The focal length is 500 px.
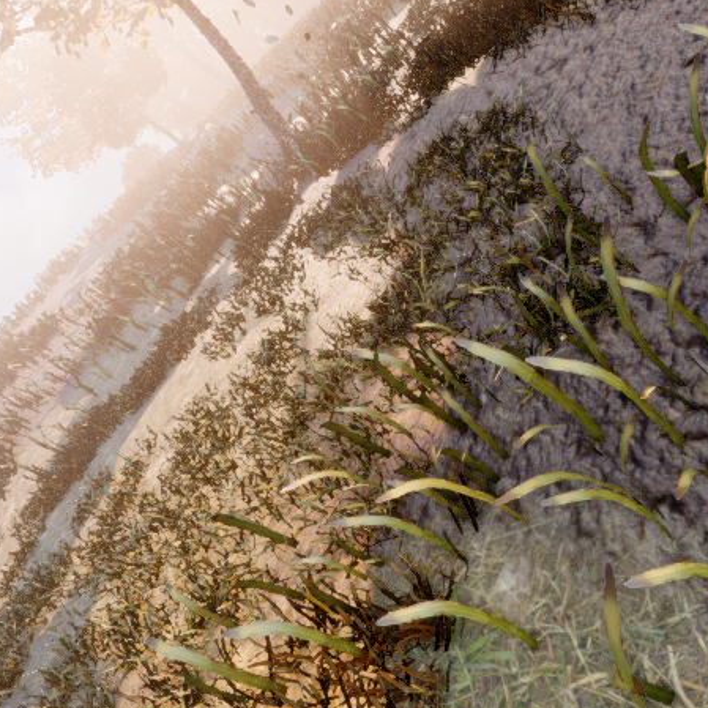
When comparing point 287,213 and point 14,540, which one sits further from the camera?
point 14,540

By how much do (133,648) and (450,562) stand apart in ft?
15.1

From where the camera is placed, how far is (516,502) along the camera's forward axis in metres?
3.33

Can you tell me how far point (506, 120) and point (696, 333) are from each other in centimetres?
436

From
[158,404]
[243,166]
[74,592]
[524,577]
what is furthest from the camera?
[243,166]

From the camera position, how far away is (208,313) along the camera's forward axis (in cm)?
1274

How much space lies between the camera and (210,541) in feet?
20.8

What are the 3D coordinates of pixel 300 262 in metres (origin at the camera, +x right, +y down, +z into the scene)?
(-1.01, -1.82, 9.75)

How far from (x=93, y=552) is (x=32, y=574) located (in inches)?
100

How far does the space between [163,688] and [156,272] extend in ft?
54.9

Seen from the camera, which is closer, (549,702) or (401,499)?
(549,702)

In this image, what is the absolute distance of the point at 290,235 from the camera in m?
10.7

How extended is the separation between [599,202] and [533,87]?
3.23m

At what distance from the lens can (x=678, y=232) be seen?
3321 millimetres

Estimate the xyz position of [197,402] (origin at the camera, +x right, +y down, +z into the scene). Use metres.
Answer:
(-2.81, 0.82, 9.68)

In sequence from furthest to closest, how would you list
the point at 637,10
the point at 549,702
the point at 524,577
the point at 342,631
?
the point at 637,10 > the point at 342,631 > the point at 524,577 > the point at 549,702

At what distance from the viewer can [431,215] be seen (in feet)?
21.9

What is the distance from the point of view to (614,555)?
8.76 feet

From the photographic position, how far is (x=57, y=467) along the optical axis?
14.3 meters

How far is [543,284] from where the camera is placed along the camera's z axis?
395 cm

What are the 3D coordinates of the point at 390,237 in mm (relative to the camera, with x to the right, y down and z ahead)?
(508, -1606, 6664)

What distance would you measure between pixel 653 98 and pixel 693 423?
11.0 ft

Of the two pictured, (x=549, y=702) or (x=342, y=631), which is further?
(x=342, y=631)
